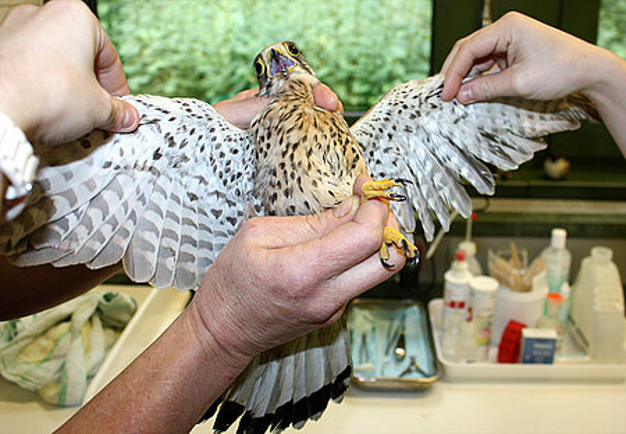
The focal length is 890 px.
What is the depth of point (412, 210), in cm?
104.9
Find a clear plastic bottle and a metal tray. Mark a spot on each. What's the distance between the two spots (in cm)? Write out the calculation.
Clear plastic bottle: at (455, 303), depth ≈ 134.3 cm
Metal tray: at (391, 345), depth ≈ 137.3 cm
Offset across the image ≈ 11.5 cm
Depth offset = 137.3 - 134.3 = 3.0 cm
Total distance = √(offset across the image² + depth offset²) = √(11.5² + 3.0²) = 11.9 cm
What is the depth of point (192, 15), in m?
1.59
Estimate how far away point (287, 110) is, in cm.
101.5
